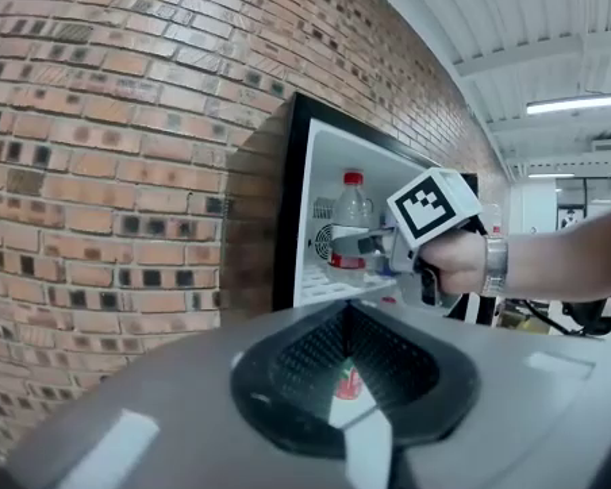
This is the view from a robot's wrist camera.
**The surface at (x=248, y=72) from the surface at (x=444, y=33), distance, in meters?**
2.061 meters

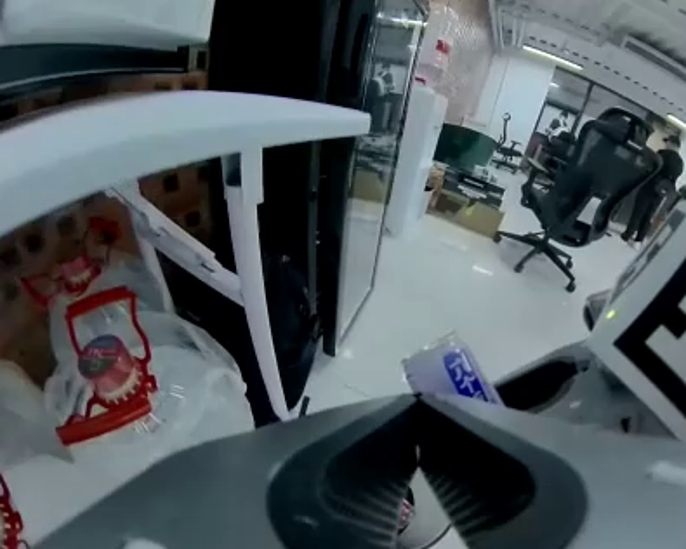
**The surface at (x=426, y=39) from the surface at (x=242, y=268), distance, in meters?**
1.398 meters

